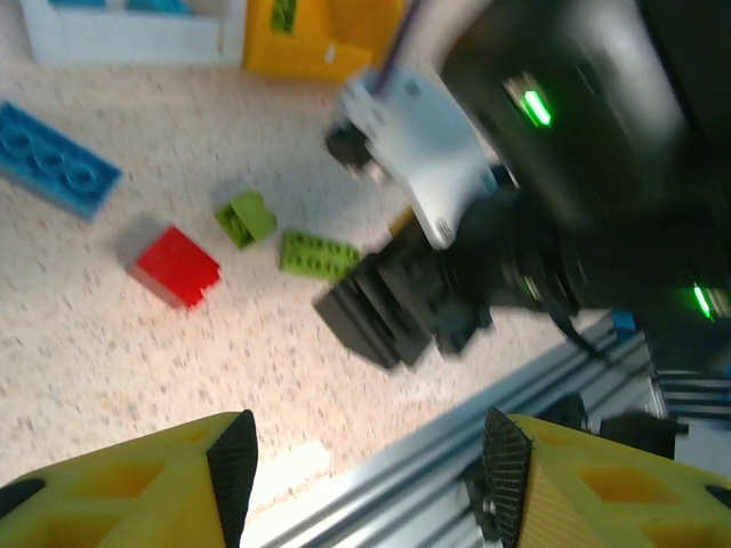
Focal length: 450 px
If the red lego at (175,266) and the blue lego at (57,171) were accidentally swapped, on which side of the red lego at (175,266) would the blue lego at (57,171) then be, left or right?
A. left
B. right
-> B.
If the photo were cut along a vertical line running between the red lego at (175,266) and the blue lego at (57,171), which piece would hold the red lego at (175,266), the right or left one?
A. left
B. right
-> B.
